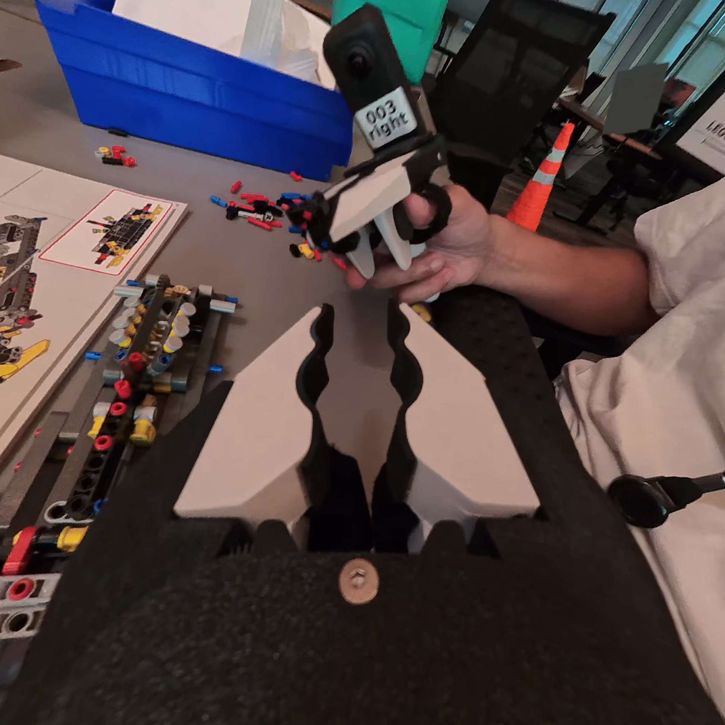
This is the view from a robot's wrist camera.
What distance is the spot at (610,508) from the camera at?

65 mm

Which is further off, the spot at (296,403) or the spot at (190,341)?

the spot at (190,341)

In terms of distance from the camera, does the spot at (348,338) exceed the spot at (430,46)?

no

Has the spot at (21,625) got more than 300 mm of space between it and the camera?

no

